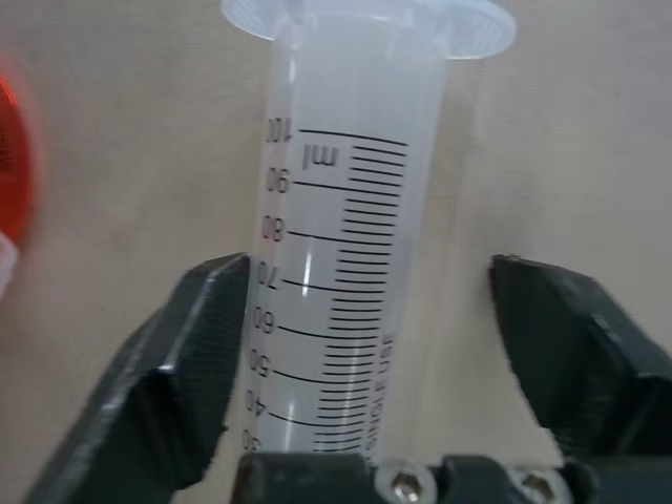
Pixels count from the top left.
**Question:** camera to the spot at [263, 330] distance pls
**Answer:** Close to 90 millimetres.

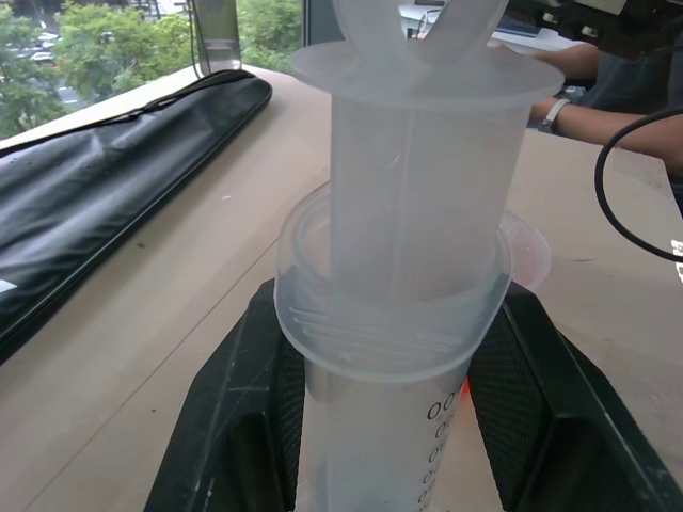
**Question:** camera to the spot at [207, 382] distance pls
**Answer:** Close to 63 millimetres.

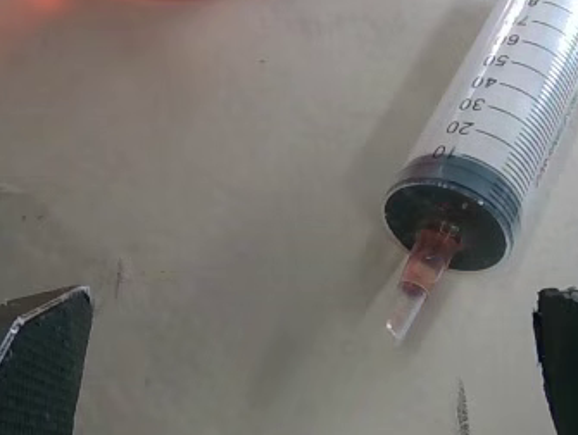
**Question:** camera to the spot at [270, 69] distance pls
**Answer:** Close to 210 millimetres.

